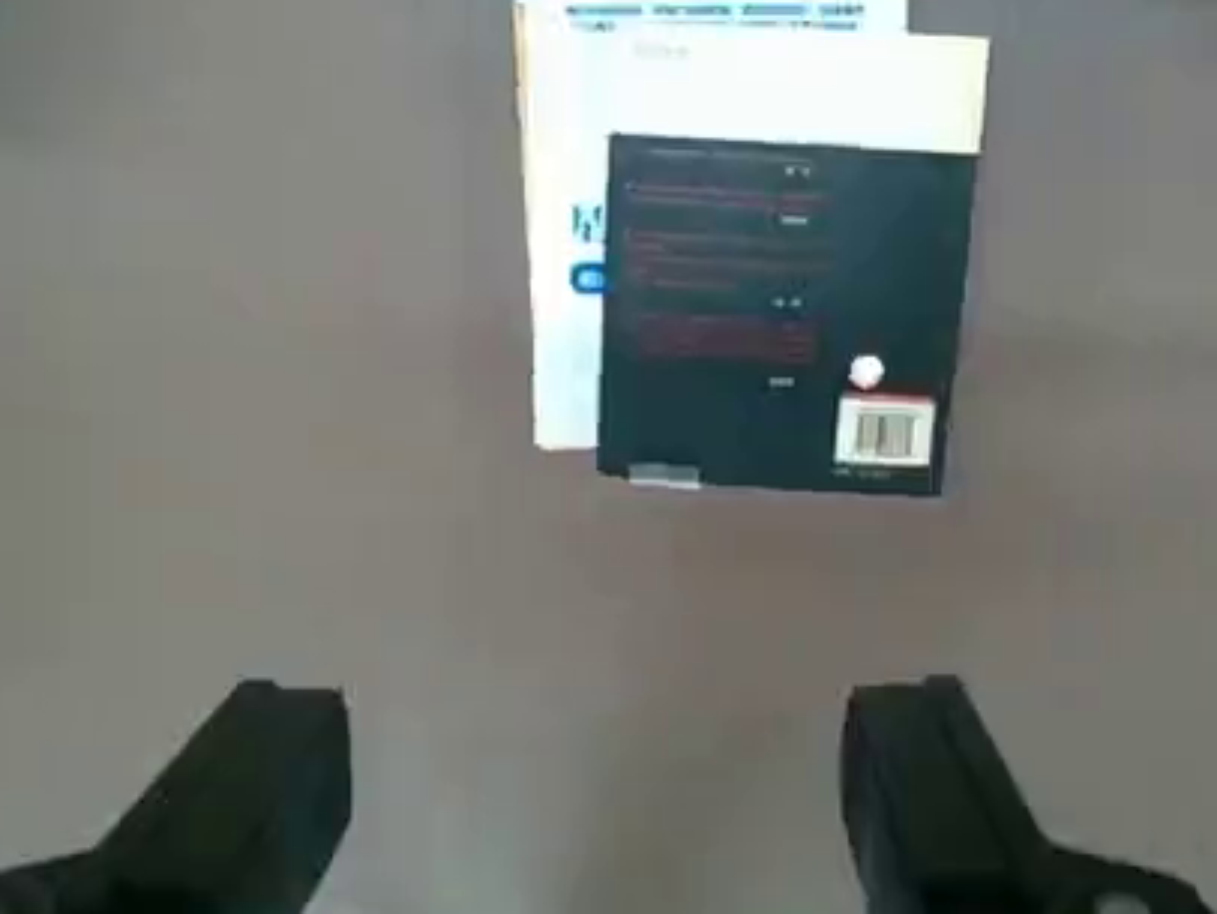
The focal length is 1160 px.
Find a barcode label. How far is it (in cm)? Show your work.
Location: (879, 430)
Endpoints: (837, 431), (933, 431)
Apparent size = 933 - 837 = 96 px
Real size ≈ 4.3 cm
Distance = focal length · real size / apparent size = 1160 · 4.3 / 96 = 52.0 cm
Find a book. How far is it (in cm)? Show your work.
Location: (792, 175)
Endpoints: (783, 486), (800, 37)
Apparent size = √((800 - 783)² + (486 - 37)²) = 449 px
Real size ≈ 20.1 cm
Distance = focal length · real size / apparent size = 1160 · 20.1 / 449 = 51.9 cm
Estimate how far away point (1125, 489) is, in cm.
58.2
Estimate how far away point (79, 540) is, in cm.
64.6
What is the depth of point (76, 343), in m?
0.623
